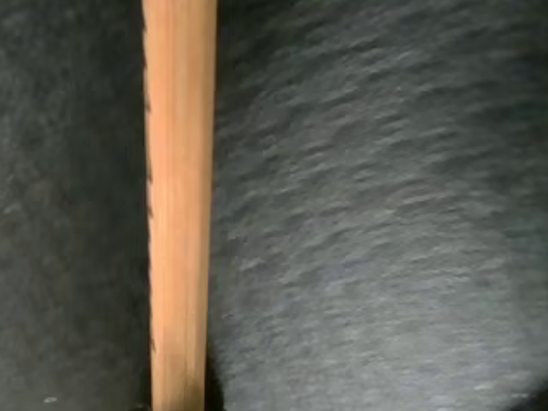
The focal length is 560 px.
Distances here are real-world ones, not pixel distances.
Measure how far pixel (217, 18) and pixel (481, 54) are from each other. Use a full sentence.
The straight-line distance between pixel (217, 18) and pixel (481, 54) is 1.2 in.
Depth reading at the grainy round black tray @ (438, 236)? Use a full sentence.
In this image, the depth of the grainy round black tray @ (438, 236) is roughly 3.1 in.
Is the separation between pixel (481, 54) and the camera under 4 in?
yep
